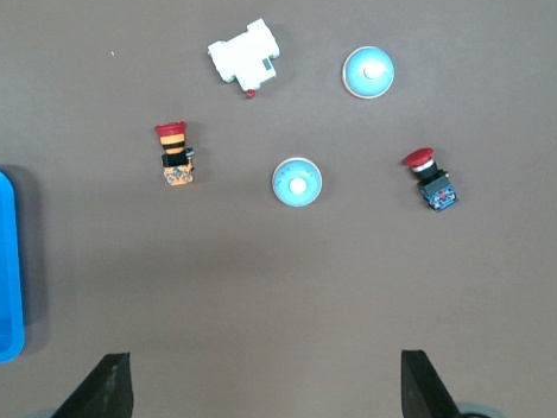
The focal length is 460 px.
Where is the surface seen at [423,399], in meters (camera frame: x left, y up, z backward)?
(-0.038, -0.050, -0.121)

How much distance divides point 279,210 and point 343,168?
0.101 m

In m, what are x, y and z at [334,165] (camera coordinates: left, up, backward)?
(-0.073, 0.057, -0.596)

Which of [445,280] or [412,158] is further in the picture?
[445,280]

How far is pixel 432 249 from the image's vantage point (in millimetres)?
613

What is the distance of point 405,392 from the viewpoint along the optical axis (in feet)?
0.464

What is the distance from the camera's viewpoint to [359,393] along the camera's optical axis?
655mm

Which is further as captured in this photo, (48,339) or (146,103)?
(48,339)

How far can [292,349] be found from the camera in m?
0.644

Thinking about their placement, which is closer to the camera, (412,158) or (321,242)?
(412,158)

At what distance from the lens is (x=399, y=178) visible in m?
0.597

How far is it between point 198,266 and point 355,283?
8.38 inches

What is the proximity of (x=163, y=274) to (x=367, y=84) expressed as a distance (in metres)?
0.364

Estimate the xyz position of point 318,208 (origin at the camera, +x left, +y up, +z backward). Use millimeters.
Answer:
(-54, 1, -607)

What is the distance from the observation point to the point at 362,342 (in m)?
0.640

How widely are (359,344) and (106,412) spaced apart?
1.799 feet

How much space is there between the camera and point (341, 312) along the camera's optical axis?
2.075 ft

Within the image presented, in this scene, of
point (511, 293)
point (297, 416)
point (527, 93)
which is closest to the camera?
point (527, 93)

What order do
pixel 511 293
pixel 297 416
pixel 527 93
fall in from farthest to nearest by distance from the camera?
pixel 297 416
pixel 511 293
pixel 527 93

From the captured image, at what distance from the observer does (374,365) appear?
64.6 centimetres

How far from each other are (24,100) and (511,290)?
0.691 m

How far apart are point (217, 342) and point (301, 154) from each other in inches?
11.14

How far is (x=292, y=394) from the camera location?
65.7 cm
